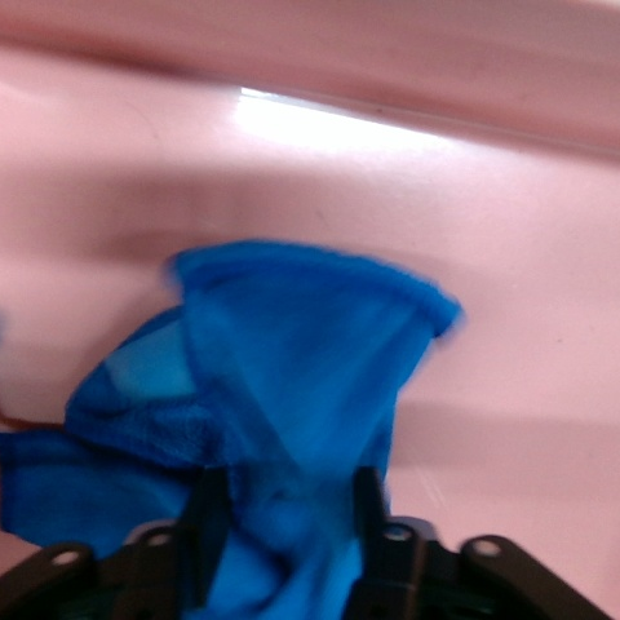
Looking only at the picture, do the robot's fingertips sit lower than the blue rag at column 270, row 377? Yes.
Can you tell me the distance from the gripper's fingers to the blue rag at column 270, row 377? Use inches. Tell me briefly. The distance separating the blue rag at column 270, row 377 from the fingertips is 1.6in.
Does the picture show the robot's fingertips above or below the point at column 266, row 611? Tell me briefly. In the picture, the robot's fingertips are above the point at column 266, row 611.
